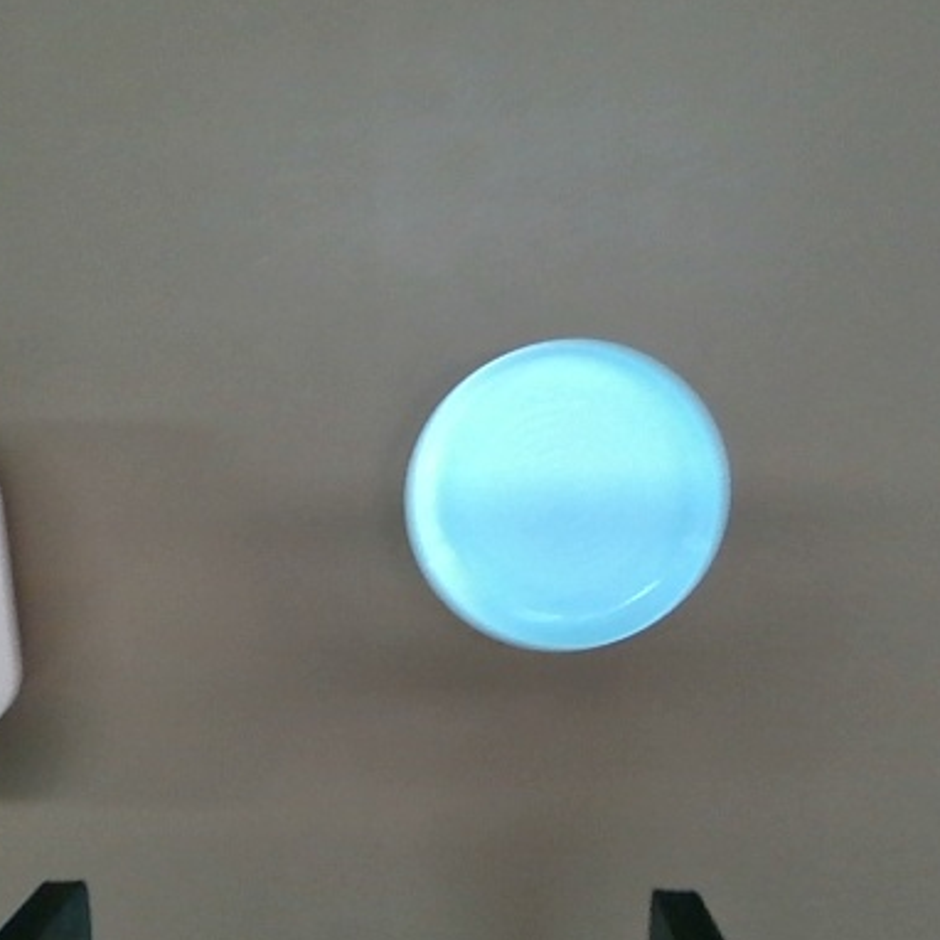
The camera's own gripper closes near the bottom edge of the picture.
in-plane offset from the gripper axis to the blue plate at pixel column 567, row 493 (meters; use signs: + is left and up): (-0.09, 0.05)
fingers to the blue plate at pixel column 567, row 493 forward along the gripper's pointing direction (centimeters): 42
